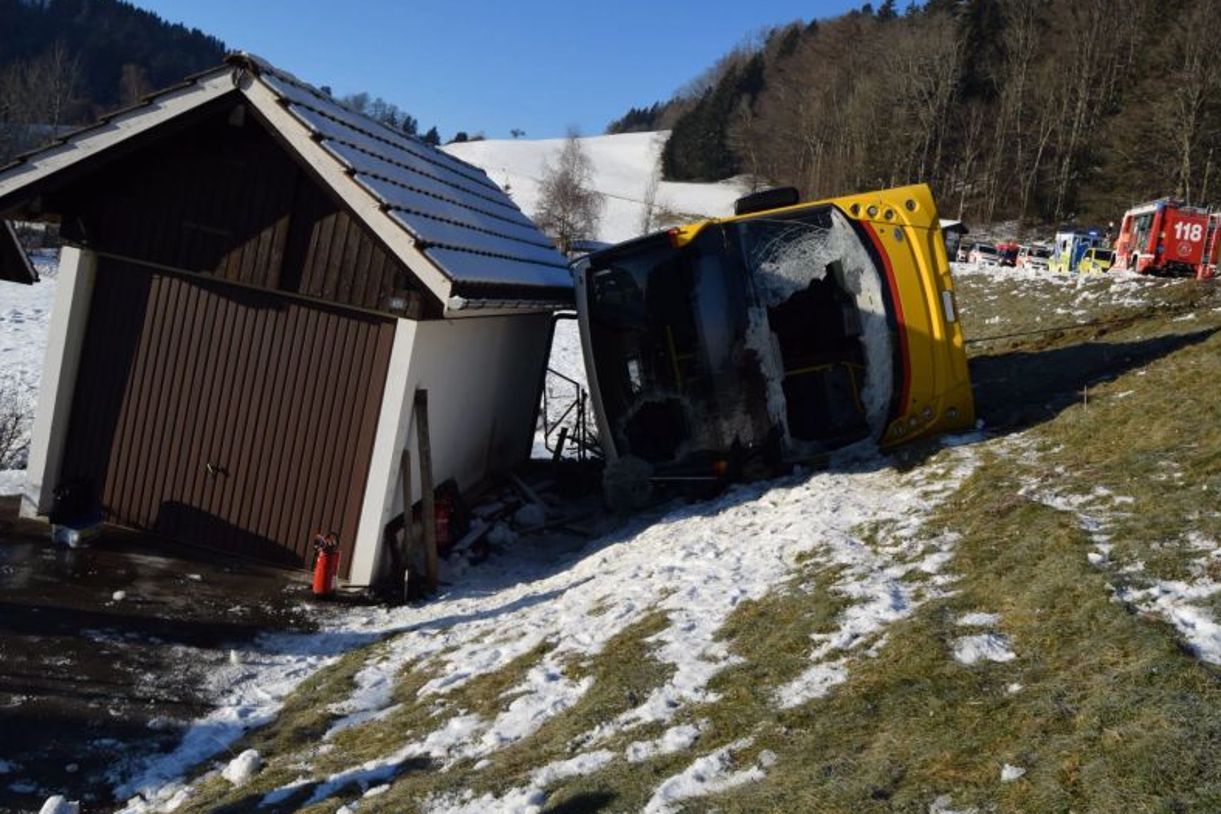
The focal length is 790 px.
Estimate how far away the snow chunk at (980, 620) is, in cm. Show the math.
Edges: (956, 620), (999, 621)
Actual size ≈ 27.0 cm
Apparent size = √((999 − 956)² + (621 − 620)²) = 43 px
Depth = focal length × actual size / apparent size = 790 × 27.0 / 43 = 496.0 cm
